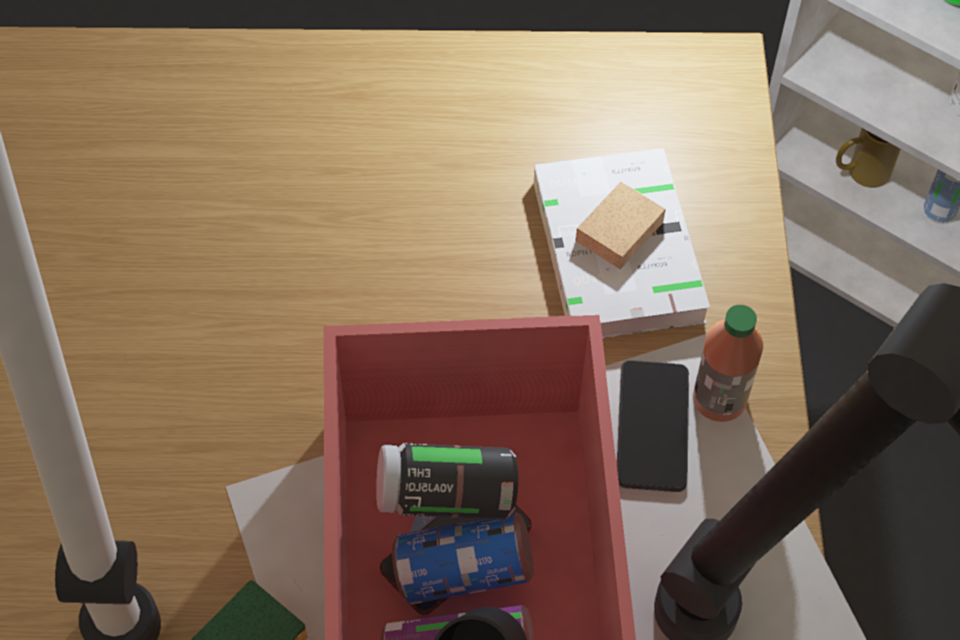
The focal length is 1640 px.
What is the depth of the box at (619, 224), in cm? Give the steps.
Real span ≈ 6.5 cm
Edge pixels: (598, 205), (642, 244)
Span in pixels = sqrt((642 - 598)^2 + (244 - 205)^2) = 59 px
Distance from the camera = focal length * real span / span in pixels = 1640 * 6.5 / 59 = 180.7 cm
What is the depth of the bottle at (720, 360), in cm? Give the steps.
Real span ≈ 5.5 cm
Edge pixels: (701, 355), (756, 369)
Span in pixels = sqrt((756 - 701)^2 + (369 - 355)^2) = 57 px
Distance from the camera = focal length * real span / span in pixels = 1640 * 5.5 / 57 = 158.2 cm
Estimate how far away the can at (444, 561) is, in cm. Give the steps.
Real span ≈ 12.8 cm
Edge pixels: (394, 571), (530, 546)
Span in pixels = sqrt((530 - 394)^2 + (571 - 546)^2) = 138 px
Distance from the camera = focal length * real span / span in pixels = 1640 * 12.8 / 138 = 152.1 cm
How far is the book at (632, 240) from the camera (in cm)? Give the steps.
Real span ≈ 15.0 cm
Edge pixels: (552, 260), (686, 228)
Span in pixels = sqrt((686 - 552)^2 + (260 - 228)^2) = 138 px
Distance from the camera = focal length * real span / span in pixels = 1640 * 15.0 / 138 = 178.3 cm
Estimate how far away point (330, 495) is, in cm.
144.4
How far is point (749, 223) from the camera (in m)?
1.82
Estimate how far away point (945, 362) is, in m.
1.01
